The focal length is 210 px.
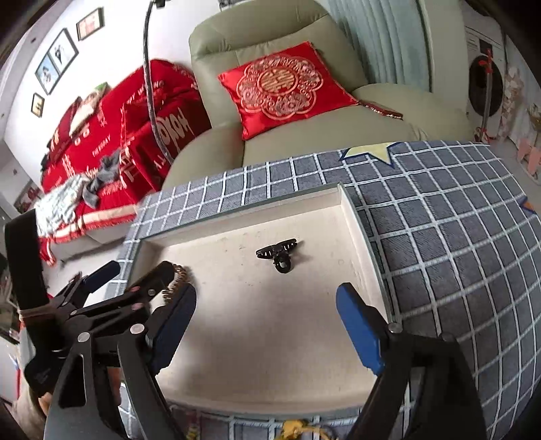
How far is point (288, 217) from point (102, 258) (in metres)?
1.811

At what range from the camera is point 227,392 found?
5.95 inches

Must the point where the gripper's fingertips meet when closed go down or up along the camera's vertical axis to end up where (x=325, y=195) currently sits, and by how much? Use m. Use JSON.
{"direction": "up", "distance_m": 0.076}

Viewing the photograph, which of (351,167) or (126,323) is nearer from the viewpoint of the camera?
(126,323)

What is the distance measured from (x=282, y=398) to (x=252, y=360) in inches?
1.83

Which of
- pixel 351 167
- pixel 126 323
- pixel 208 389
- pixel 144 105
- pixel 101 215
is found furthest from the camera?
pixel 101 215

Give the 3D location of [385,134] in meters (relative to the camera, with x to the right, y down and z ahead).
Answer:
(0.298, -0.238, 0.413)

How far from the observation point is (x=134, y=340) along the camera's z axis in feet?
0.205

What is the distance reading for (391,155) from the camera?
25.8 centimetres

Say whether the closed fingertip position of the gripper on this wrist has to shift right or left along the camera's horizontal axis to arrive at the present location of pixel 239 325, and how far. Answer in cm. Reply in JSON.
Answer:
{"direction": "left", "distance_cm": 2.6}

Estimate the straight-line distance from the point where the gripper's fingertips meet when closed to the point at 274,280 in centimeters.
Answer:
7.9

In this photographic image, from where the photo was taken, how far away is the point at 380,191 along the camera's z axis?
230mm

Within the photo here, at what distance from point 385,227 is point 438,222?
0.071 m

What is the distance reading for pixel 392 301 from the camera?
0.156 metres

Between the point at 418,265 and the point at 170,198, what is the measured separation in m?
0.415

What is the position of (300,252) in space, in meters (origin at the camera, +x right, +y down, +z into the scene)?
(0.038, 0.022, 0.216)

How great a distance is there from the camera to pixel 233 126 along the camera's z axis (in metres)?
0.764

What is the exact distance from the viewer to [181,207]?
35.3 cm

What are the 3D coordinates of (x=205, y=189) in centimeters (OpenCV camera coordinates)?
(-10.7, -7.5, 35.7)

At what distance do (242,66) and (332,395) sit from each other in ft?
3.131

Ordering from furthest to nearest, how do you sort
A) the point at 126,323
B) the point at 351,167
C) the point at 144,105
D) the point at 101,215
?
the point at 101,215
the point at 144,105
the point at 351,167
the point at 126,323

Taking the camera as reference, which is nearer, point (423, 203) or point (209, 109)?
point (423, 203)

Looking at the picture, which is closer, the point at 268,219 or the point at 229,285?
the point at 229,285

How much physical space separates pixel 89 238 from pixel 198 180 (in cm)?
144.4

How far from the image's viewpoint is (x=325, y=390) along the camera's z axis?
131mm

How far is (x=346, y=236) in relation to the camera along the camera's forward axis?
0.689 ft

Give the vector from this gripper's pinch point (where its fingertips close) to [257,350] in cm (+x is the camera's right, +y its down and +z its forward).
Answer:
(-0.8, 7.3, 4.0)
